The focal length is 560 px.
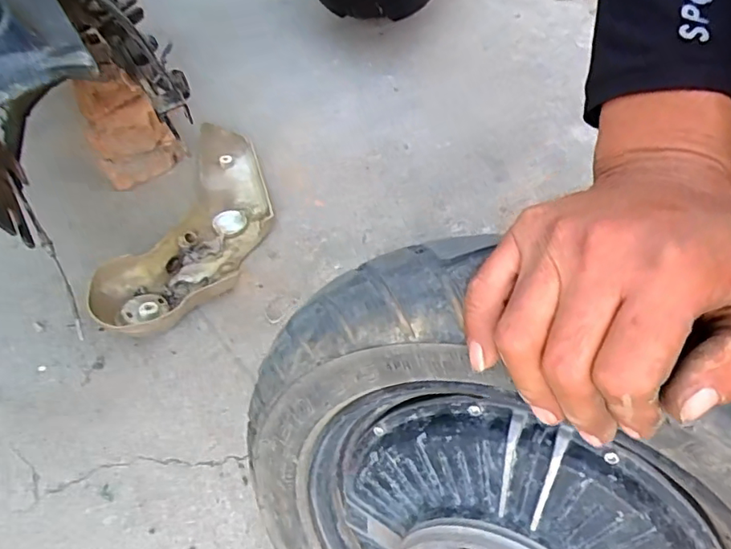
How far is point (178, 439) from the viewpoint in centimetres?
59.0

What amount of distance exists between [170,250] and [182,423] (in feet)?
0.766

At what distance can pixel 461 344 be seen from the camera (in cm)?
25.5

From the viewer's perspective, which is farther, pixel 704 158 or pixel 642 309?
pixel 704 158

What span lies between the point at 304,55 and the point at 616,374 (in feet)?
3.222

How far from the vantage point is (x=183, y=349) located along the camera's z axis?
0.658m

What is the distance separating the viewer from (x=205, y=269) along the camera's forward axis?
28.41 inches

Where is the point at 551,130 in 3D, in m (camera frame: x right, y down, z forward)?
(0.308, -0.238, 0.933)

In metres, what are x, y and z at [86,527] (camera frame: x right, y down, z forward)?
(-0.264, 0.240, 0.536)

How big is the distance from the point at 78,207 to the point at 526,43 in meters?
0.884

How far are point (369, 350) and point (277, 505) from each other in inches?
6.75

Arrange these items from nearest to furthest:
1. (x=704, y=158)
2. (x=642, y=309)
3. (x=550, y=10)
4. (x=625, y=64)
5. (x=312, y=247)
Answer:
(x=642, y=309), (x=704, y=158), (x=625, y=64), (x=312, y=247), (x=550, y=10)

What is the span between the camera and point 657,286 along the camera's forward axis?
0.196 m

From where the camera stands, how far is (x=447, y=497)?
313 millimetres

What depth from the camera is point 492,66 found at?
1.049 metres

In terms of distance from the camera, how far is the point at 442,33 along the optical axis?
3.541ft

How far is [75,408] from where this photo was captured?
60.6 cm

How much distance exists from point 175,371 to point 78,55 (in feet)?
1.313

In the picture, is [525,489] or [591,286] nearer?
[591,286]

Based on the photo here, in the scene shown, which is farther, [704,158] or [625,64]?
[625,64]

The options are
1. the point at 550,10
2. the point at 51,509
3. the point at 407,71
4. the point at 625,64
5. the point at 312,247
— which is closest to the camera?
the point at 625,64

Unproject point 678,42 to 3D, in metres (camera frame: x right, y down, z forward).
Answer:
(0.141, -0.105, 0.254)

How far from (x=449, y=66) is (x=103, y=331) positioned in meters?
0.737
